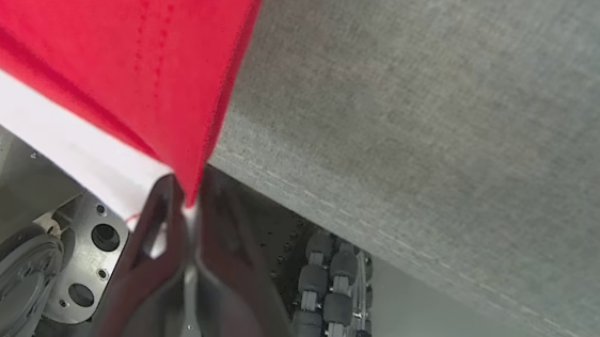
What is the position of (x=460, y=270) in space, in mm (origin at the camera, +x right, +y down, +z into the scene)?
(32, 20, 120)

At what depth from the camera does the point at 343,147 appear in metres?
0.115

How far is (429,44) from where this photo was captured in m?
0.103

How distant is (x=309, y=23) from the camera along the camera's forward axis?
10.5 cm

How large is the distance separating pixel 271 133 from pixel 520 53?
49mm

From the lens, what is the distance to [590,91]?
4.01 inches

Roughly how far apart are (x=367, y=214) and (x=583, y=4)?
2.17 inches

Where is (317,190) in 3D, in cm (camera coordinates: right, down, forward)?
(0.3, 0.5, 12.0)

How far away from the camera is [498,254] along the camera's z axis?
11.8cm

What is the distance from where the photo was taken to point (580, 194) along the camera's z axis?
110 mm

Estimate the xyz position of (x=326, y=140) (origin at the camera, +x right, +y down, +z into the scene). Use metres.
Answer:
(0.005, -0.006, 0.115)

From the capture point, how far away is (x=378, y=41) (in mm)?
104

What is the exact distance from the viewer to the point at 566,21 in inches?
3.82

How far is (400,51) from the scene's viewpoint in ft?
0.342
